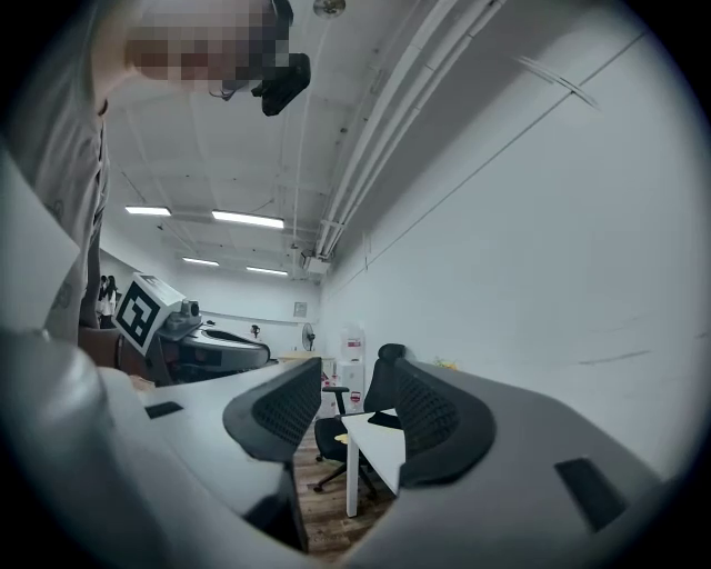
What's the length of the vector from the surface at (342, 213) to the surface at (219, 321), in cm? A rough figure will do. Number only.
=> 580
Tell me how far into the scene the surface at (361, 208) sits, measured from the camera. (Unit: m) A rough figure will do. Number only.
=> 2.82
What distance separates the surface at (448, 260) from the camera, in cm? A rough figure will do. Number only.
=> 99
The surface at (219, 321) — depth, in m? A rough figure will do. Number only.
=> 4.83
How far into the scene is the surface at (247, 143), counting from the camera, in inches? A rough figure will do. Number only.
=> 70
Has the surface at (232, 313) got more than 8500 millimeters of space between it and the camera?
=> No.
